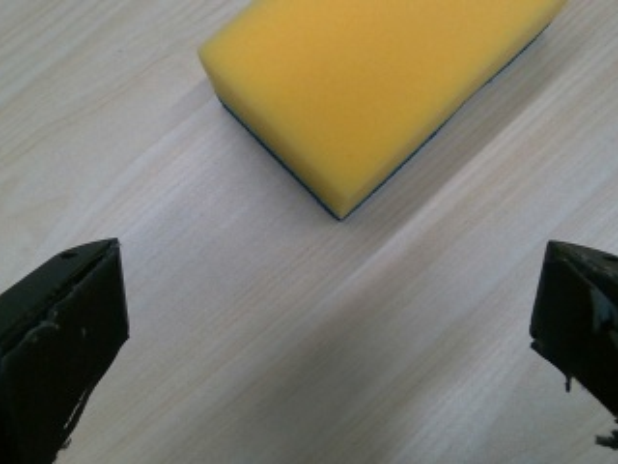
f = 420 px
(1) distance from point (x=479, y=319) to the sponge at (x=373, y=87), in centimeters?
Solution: approx. 8.3 cm
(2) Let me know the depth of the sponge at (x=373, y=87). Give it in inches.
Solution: approx. 4.9 in
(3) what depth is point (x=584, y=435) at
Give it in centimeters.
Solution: approx. 13.3 cm
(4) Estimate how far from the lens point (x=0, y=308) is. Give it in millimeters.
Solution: approx. 61 mm
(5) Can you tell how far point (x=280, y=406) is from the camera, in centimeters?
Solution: approx. 14.0 cm
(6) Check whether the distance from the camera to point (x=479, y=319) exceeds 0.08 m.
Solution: yes
